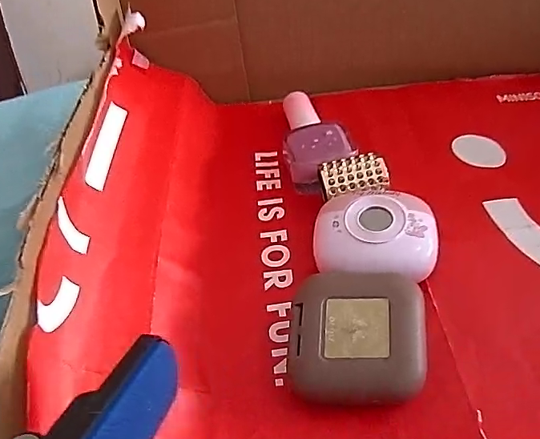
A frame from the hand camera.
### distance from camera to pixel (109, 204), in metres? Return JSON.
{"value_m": 0.216}

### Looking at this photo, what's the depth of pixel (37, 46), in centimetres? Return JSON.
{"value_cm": 131.6}

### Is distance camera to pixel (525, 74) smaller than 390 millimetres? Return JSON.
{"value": true}

